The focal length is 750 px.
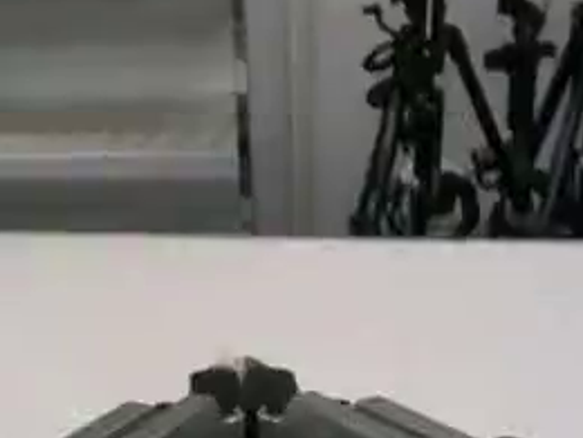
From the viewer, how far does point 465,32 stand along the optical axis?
150.0 cm

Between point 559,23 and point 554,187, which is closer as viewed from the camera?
point 554,187

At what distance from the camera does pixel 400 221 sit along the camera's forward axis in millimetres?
1166

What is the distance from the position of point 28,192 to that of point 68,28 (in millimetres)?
351

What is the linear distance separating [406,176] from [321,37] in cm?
50.1

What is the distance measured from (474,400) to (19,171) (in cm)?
88.7

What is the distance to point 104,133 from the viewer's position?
48.56 inches

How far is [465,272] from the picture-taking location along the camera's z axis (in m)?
0.572

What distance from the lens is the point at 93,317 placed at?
0.515 metres

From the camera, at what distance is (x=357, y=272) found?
0.577 metres

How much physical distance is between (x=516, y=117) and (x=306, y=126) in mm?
528

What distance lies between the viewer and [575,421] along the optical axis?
403 mm

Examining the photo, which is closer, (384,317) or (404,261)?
(384,317)

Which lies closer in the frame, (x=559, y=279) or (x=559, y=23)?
(x=559, y=279)

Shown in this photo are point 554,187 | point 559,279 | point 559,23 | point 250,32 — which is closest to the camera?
point 559,279

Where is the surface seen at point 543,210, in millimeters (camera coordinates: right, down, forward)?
(378, -13, 1158)

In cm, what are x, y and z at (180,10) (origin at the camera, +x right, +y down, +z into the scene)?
(-21.1, -39.2, 139.1)

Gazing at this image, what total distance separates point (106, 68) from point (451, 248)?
1.018 m

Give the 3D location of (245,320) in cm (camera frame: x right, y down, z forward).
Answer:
(-3.2, 6.9, 51.1)

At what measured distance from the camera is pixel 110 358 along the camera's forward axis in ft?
1.532

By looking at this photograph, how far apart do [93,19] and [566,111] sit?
86.7cm

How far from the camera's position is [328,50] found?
5.030 ft

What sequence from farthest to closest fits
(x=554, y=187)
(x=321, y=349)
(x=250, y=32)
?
(x=554, y=187) → (x=250, y=32) → (x=321, y=349)
